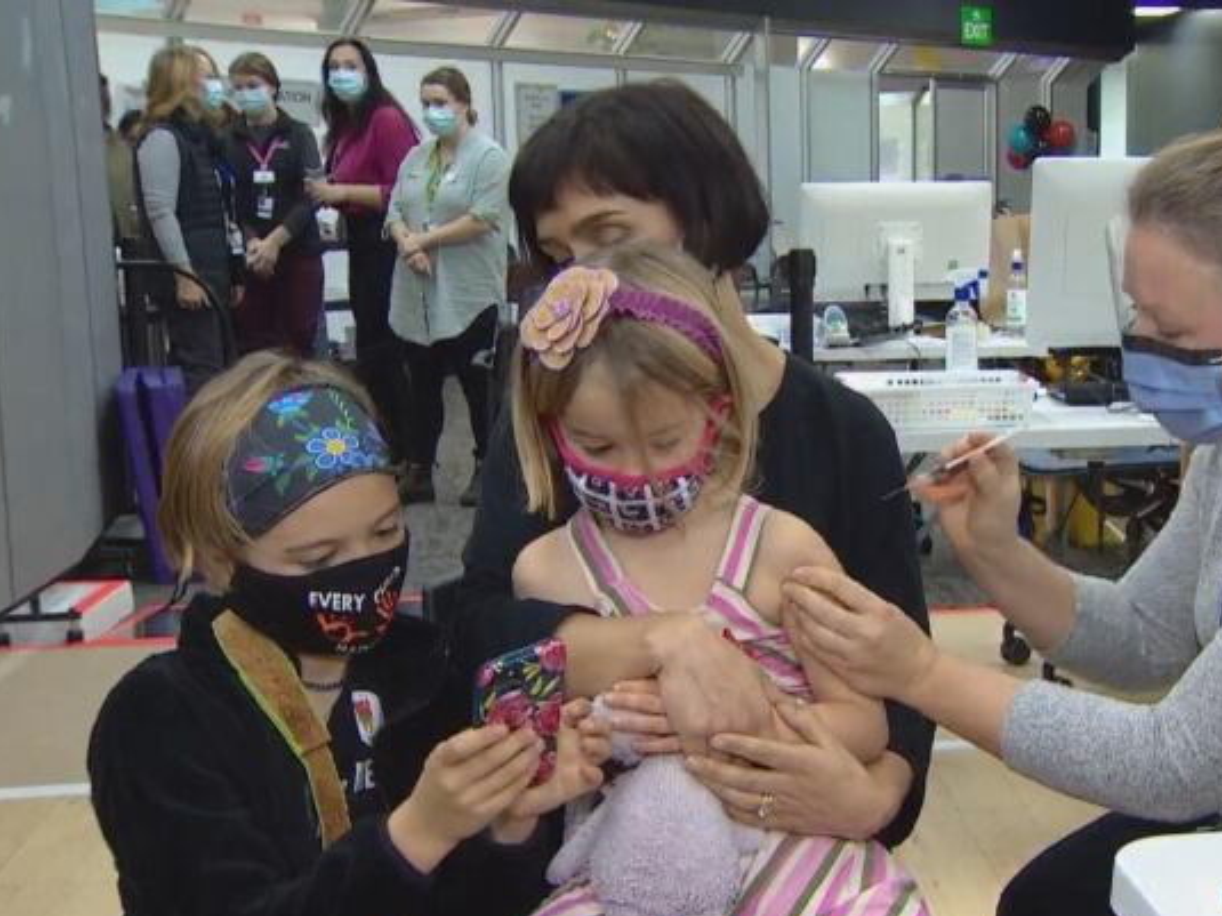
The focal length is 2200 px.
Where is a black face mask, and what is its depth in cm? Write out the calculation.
Location: (323, 604)
Endpoints: (229, 608), (398, 595)
Span in the image = sqrt((398 - 229)^2 + (608 - 595)^2) = 169 px
Physical span ≈ 12.7 cm
Distance = focal length * physical span / span in the image = 2200 * 12.7 / 169 = 165.3 cm
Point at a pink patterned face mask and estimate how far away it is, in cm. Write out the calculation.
Location: (638, 487)
Endpoints: (567, 483), (702, 487)
Span in the image = sqrt((702 - 567)^2 + (487 - 483)^2) = 135 px
Physical span ≈ 10.4 cm
Distance = focal length * physical span / span in the image = 2200 * 10.4 / 135 = 169.5 cm
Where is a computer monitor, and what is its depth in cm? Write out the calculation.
Location: (1076, 250)
Endpoints: (1067, 348), (1083, 158)
Span in the image = sqrt((1083 - 1067)^2 + (348 - 158)^2) = 191 px
Physical span ≈ 33.9 cm
Distance = focal length * physical span / span in the image = 2200 * 33.9 / 191 = 390.5 cm
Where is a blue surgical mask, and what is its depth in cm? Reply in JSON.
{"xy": [1188, 389], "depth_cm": 182.8}
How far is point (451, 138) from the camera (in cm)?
533.7
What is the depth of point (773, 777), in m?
1.652
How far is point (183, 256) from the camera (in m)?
5.010
